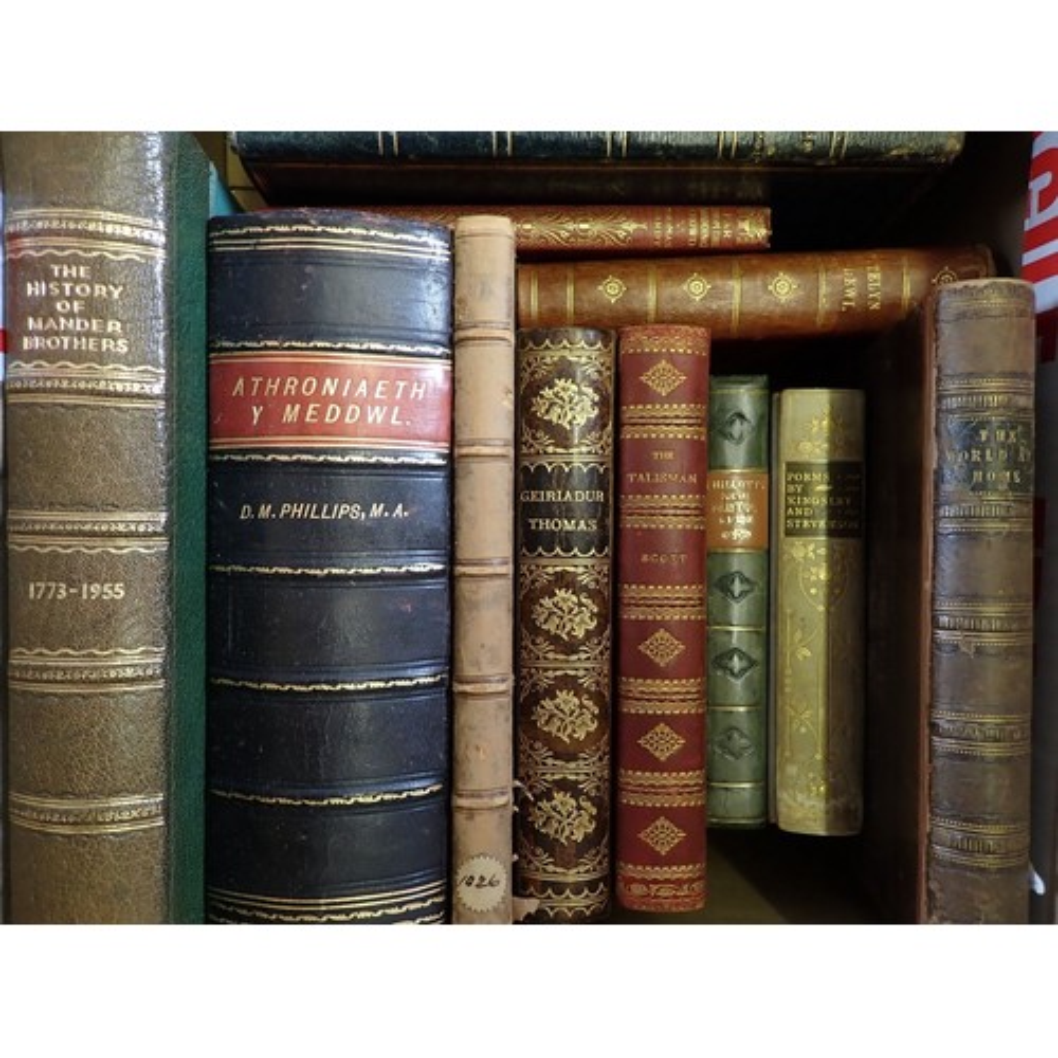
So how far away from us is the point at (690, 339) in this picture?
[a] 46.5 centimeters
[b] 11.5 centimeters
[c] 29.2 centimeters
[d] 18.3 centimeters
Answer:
a
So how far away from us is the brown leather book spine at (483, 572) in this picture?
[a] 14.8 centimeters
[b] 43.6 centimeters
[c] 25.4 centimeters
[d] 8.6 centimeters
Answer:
b
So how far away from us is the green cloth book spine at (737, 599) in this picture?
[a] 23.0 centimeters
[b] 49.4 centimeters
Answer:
b
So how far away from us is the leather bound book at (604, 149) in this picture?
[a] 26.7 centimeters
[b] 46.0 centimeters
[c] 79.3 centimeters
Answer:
b
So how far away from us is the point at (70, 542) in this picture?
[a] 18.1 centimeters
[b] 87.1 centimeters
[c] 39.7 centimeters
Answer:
c
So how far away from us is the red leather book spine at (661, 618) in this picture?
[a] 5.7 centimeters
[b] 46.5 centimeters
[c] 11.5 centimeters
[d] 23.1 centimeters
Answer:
b
